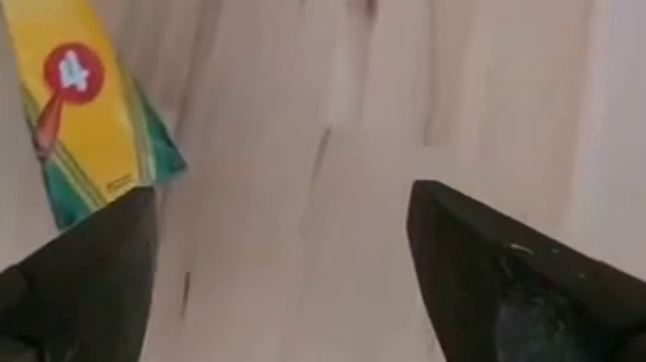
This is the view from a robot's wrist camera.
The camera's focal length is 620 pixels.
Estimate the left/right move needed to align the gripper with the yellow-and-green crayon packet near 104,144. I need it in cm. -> About 4 centimeters left, I think.
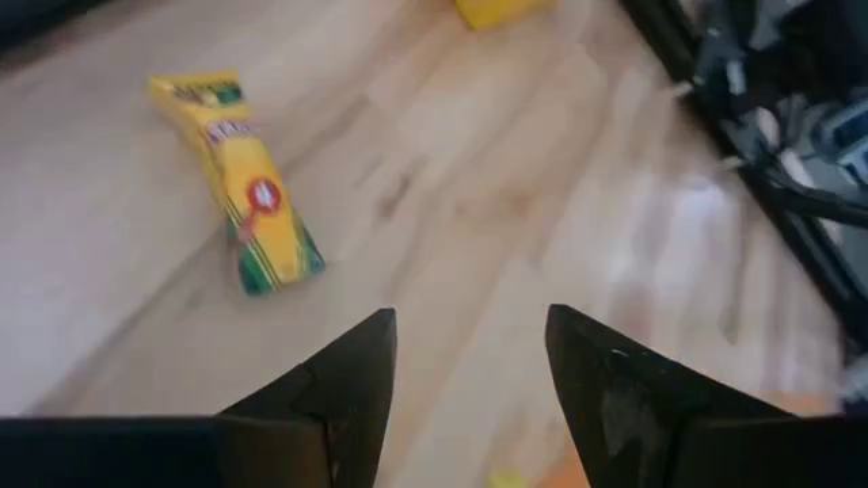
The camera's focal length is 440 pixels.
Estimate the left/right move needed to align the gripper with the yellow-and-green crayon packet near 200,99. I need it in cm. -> About 10 centimeters left, I think.
